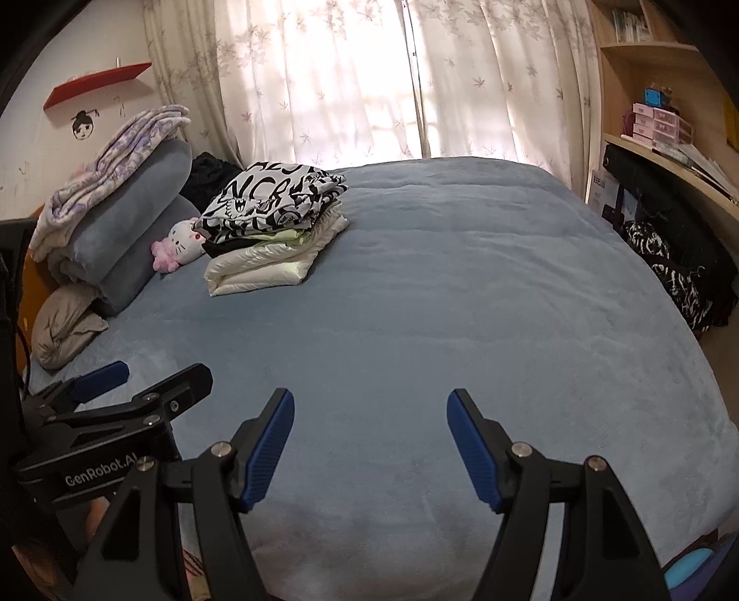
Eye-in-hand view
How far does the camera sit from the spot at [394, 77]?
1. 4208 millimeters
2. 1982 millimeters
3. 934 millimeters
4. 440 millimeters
3. 934 millimeters
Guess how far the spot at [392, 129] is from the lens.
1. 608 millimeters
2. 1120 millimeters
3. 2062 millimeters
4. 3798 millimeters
2. 1120 millimeters
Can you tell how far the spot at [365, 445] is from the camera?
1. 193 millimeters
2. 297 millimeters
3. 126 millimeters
2. 297 millimeters
